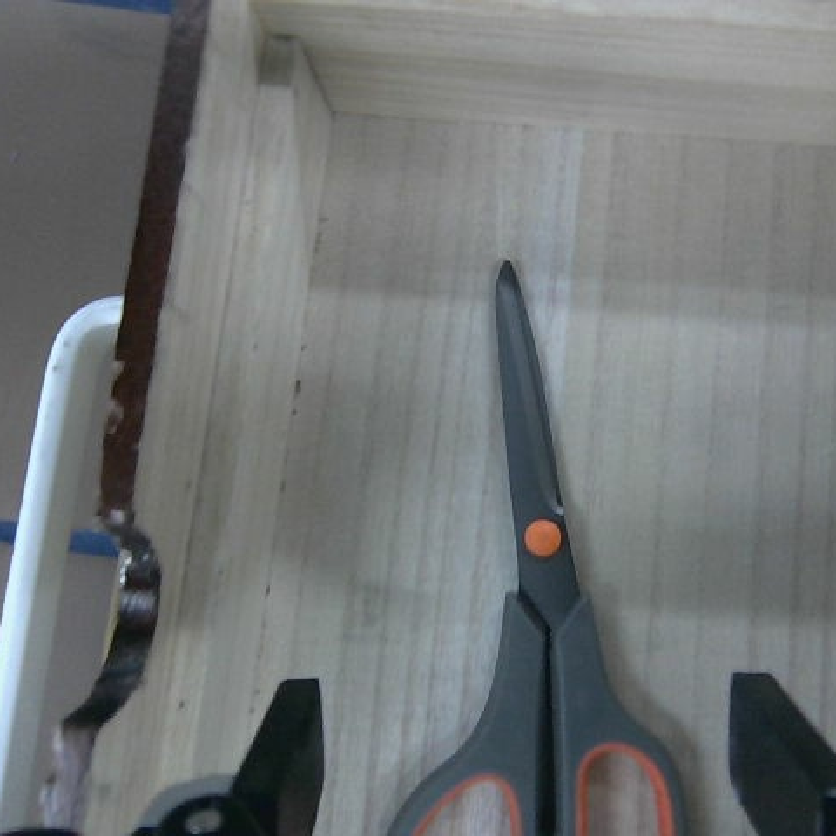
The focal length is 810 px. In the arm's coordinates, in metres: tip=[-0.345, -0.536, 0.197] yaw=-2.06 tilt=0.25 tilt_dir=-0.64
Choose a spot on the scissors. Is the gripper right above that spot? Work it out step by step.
Scissors: at (552, 714)
Going straight down, the gripper lands at: (490, 652)
Gap right in the image: about 0.018 m
Gap up in the image: about -0.019 m
Image right, in the arm's axes = (cos(yaw), sin(yaw)) = (cos(-2.06), sin(-2.06)) = (-0.470, -0.883)
Image up, in the arm's axes = (-sin(yaw), cos(yaw)) = (0.883, -0.470)
Move = gap right * image right + gap up * image up = 0.018 * (-0.470, -0.883) + (-0.019) * (0.883, -0.470) = (-0.025, -0.007) m
Target = tip + move = (-0.345, -0.536) + (-0.025, -0.007) = (-0.370, -0.543) m
Length of the move = sqrt((-0.025)^2 + (-0.007)^2) = 0.026 m
Lined up (within 0.02 m)? 0.026 >= 0.02, so no
